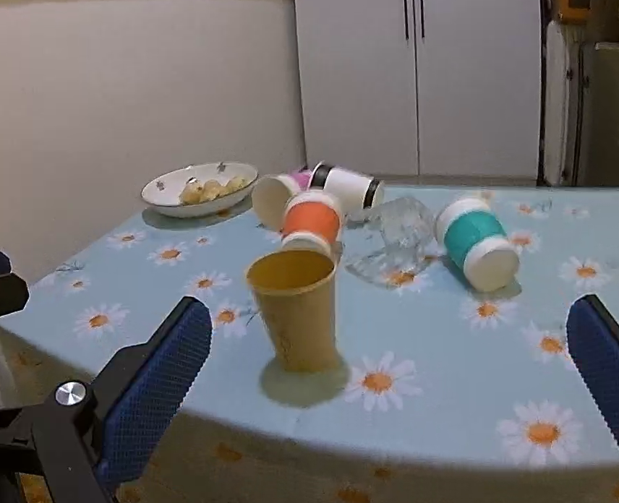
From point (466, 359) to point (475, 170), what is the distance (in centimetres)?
154.8

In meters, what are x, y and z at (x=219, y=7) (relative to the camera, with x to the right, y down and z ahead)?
(-0.317, -0.761, 1.254)

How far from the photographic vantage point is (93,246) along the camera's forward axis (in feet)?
2.045

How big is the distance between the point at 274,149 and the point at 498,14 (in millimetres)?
1037

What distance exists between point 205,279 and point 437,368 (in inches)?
11.33

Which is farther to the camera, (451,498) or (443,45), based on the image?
(443,45)

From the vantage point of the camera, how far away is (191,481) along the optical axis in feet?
1.310

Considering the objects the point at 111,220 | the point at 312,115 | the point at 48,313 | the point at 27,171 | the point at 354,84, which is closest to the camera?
the point at 48,313

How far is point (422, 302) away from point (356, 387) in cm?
13.0

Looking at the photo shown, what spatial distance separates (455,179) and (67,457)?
1.864 m

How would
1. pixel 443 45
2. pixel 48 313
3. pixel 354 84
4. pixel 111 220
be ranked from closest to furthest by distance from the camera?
pixel 48 313 < pixel 111 220 < pixel 443 45 < pixel 354 84

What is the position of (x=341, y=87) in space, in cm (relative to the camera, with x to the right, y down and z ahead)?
(12.4, -68.0, 176.3)

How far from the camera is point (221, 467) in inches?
14.00

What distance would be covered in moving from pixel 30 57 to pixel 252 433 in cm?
81.5

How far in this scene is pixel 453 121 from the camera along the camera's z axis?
166.0cm

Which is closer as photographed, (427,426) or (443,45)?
(427,426)

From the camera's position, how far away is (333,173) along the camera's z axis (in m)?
0.603

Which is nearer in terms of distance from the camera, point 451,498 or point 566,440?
point 566,440

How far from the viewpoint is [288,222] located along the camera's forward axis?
1.675 ft

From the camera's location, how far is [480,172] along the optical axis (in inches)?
67.71

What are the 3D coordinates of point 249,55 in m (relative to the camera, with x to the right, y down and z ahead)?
(-0.233, -0.691, 1.479)

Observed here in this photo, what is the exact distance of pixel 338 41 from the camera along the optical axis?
1.676 metres

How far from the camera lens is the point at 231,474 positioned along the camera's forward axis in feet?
1.170
